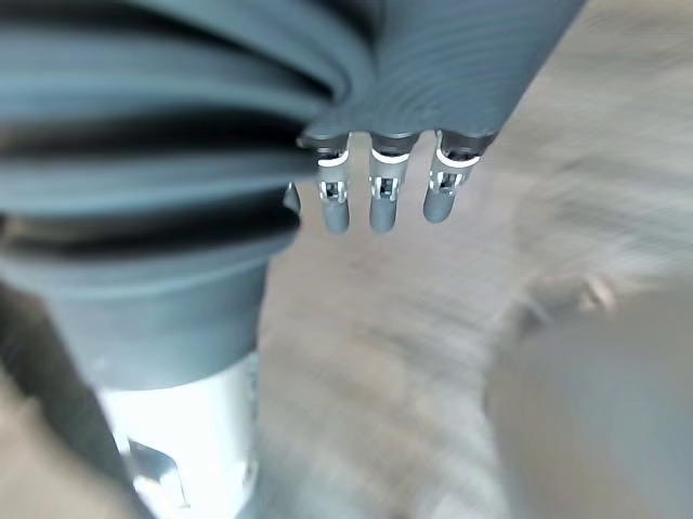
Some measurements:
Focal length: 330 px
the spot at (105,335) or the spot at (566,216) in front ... the spot at (105,335)
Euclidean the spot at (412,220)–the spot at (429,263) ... 7.8 centimetres
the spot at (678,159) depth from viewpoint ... 41.0 centimetres
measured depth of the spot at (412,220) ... 54.3 centimetres
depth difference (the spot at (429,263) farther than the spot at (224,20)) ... 48.7 centimetres
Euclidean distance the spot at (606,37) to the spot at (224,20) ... 61.9 centimetres
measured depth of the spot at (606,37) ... 43.7 centimetres
